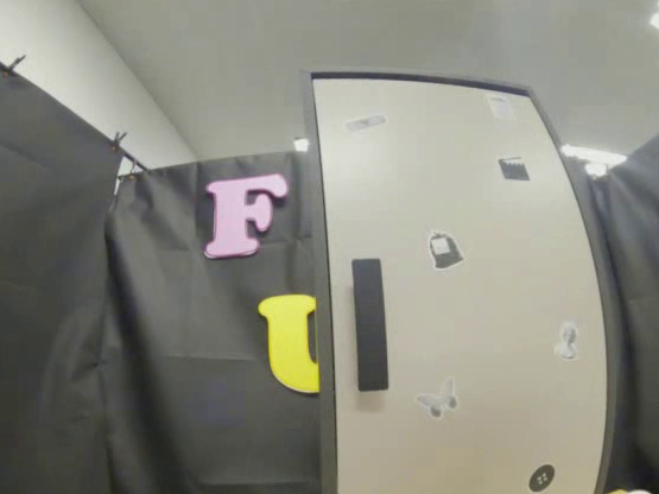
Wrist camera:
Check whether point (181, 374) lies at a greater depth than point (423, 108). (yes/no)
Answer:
Yes
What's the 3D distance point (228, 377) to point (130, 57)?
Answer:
2489 mm
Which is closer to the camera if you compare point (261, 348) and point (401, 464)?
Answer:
Point (401, 464)
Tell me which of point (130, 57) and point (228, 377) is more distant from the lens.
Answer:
Point (130, 57)
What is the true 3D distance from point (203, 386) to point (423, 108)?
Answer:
910 mm
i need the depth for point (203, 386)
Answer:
920 mm
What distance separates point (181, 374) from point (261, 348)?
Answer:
245 mm
